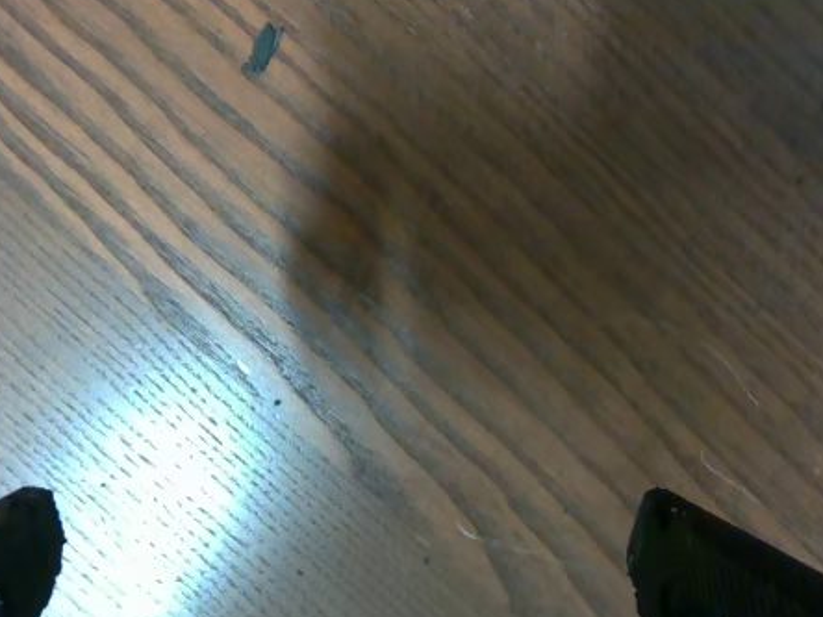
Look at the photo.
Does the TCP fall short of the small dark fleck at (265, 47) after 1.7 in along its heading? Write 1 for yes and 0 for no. 1
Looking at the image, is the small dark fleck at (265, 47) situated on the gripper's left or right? left
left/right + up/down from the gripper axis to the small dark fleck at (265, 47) left by 0.7 in; up by 2.5 in
